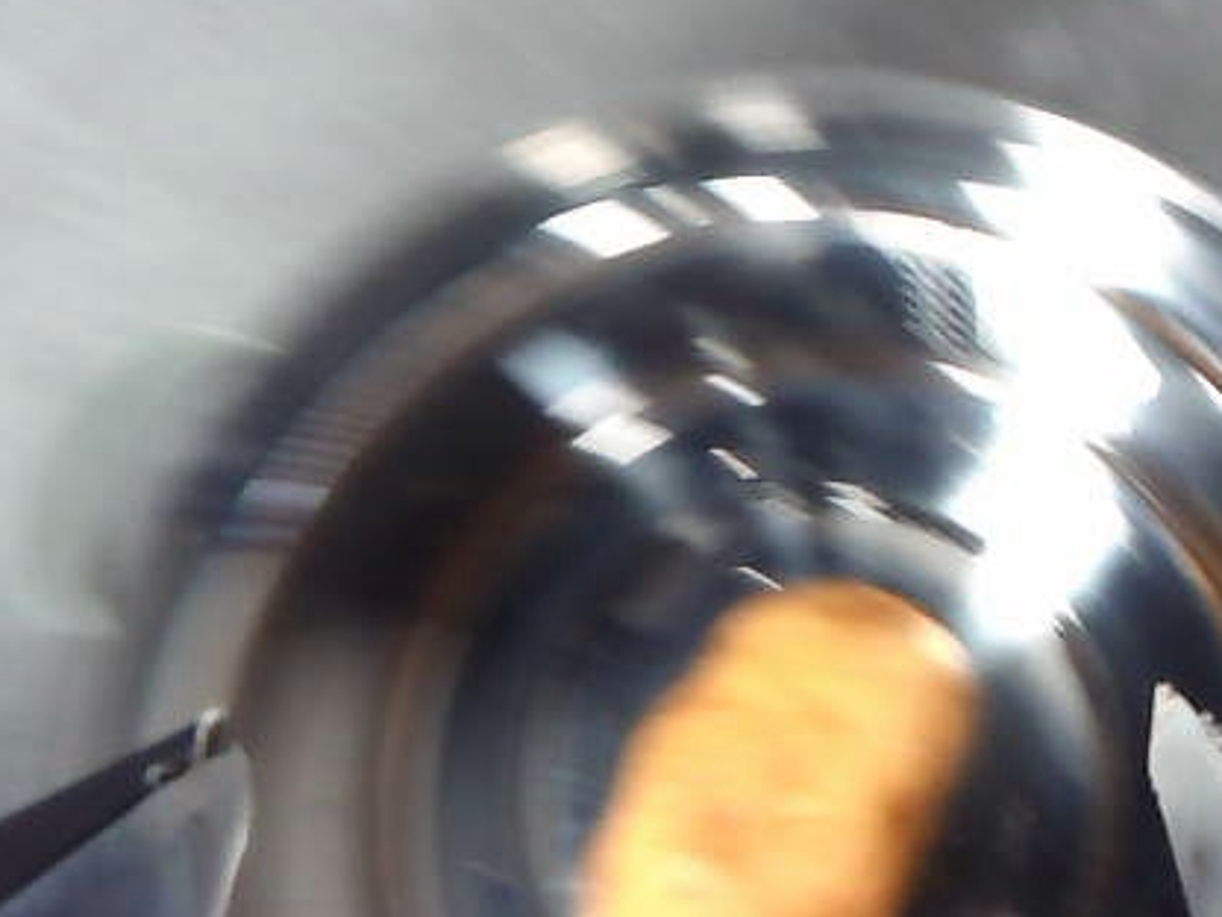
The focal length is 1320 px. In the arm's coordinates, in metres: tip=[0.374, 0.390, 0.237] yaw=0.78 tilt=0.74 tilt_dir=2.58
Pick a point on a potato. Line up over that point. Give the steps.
Potato: pixel (779, 809)
Spot straight below the gripper: (829, 847)
Offset right in the picture ≈ -0.009 m
Offset up in the picture ≈ 0.006 m
Picture right, in the arm's axes = (cos(yaw), sin(yaw)) = (cos(0.78), sin(0.78)) = (0.711, 0.703)
Picture up, in the arm's axes = (-sin(yaw), cos(yaw)) = (-0.703, 0.711)
Move = offset right · picture right + offset up · picture up = -0.009 · (0.711, 0.703) + 0.006 · (-0.703, 0.711) = (-0.011, -0.002) m
New position = tip + move = (0.374, 0.390) + (-0.011, -0.002) = (0.363, 0.388) m
Length of the move = √((-0.011)² + (-0.002)²) = 0.011 m
Lined up before the move (within 0.02 m)? 0.011 < 0.02, so yes
